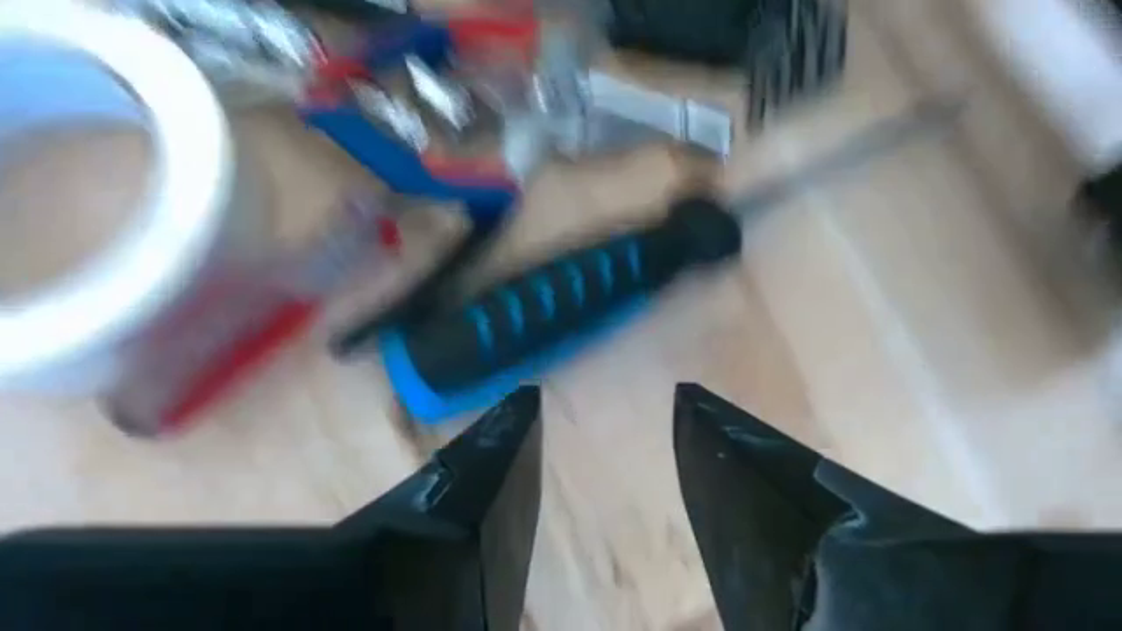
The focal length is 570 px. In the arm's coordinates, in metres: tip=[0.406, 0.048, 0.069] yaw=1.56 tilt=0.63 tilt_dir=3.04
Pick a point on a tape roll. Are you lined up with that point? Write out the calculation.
Tape roll: at (95, 70)
Going straight down, the gripper lands at: (571, 437)
Gap right in the image ≈ -0.145 m
Gap up in the image ≈ 0.103 m
Image right, in the arm's axes = (cos(yaw), sin(yaw)) = (cos(1.56), sin(1.56)) = (0.011, 1.000)
Image up, in the arm's axes = (-sin(yaw), cos(yaw)) = (-1.000, 0.011)
Move = gap right * image right + gap up * image up = -0.145 * (0.011, 1.000) + 0.103 * (-1.000, 0.011) = (-0.105, -0.144) m
Target = tip + move = (0.406, 0.048) + (-0.105, -0.144) = (0.301, -0.096) m
Length of the move = sqrt((-0.105)^2 + (-0.144)^2) = 0.178 m
Lined up (within 0.02 m)? 0.178 >= 0.02, so no
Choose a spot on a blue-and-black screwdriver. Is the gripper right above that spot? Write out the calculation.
Blue-and-black screwdriver: at (461, 356)
Going straight down, the gripper lands at: (571, 437)
Gap right in the image ≈ -0.033 m
Gap up in the image ≈ 0.021 m
Image right, in the arm's axes = (cos(yaw), sin(yaw)) = (cos(1.56), sin(1.56)) = (0.011, 1.000)
Image up, in the arm's axes = (-sin(yaw), cos(yaw)) = (-1.000, 0.011)
Move = gap right * image right + gap up * image up = -0.033 * (0.011, 1.000) + 0.021 * (-1.000, 0.011) = (-0.021, -0.033) m
Target = tip + move = (0.406, 0.048) + (-0.021, -0.033) = (0.385, 0.015) m
Length of the move = sqrt((-0.021)^2 + (-0.033)^2) = 0.039 m
Lined up (within 0.02 m)? 0.039 >= 0.02, so no
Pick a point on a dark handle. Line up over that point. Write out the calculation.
Dark handle: at (547, 305)
Going straight down, the gripper lands at: (571, 437)
Gap right in the image ≈ -0.009 m
Gap up in the image ≈ 0.036 m
Image right, in the arm's axes = (cos(yaw), sin(yaw)) = (cos(1.56), sin(1.56)) = (0.011, 1.000)
Image up, in the arm's axes = (-sin(yaw), cos(yaw)) = (-1.000, 0.011)
Move = gap right * image right + gap up * image up = -0.009 * (0.011, 1.000) + 0.036 * (-1.000, 0.011) = (-0.036, -0.009) m
Target = tip + move = (0.406, 0.048) + (-0.036, -0.009) = (0.370, 0.039) m
Length of the move = sqrt((-0.036)^2 + (-0.009)^2) = 0.037 m
Lined up before moving (within 0.02 m)? 0.037 >= 0.02, so no
